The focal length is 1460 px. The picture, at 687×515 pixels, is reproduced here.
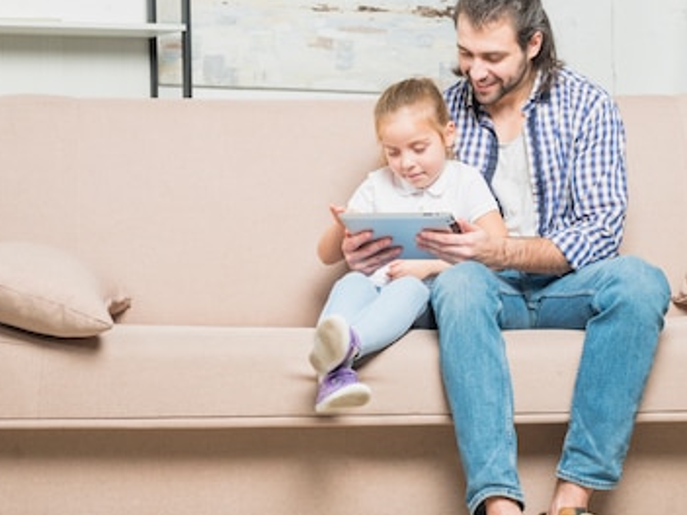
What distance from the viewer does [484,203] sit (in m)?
2.72

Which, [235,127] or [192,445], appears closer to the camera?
[192,445]

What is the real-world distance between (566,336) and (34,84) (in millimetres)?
2429

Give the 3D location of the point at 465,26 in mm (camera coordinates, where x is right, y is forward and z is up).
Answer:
(234, 2782, 444)

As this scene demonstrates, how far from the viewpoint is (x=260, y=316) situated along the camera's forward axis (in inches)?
116

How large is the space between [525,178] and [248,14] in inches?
86.2

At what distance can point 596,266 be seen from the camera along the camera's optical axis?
2.63m

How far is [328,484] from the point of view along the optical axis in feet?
8.43

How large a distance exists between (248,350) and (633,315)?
0.65 metres

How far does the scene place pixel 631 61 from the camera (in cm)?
548

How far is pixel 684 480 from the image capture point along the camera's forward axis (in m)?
2.63

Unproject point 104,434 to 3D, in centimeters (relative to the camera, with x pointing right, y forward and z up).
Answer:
(-41, 255, -30)

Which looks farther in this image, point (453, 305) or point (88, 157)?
point (88, 157)

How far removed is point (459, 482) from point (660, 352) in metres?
0.42

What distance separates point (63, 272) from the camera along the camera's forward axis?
2523mm

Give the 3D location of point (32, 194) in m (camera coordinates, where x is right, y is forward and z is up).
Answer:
(-0.63, 2.96, 0.13)

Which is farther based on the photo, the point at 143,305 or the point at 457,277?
the point at 143,305

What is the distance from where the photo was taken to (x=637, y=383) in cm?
244

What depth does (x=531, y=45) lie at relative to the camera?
111 inches

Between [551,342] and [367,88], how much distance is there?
261 cm

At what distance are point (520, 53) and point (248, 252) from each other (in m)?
0.68

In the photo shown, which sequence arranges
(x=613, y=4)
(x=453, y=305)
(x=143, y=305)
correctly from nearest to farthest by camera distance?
(x=453, y=305) → (x=143, y=305) → (x=613, y=4)

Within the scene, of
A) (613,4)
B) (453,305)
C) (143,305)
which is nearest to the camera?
(453,305)
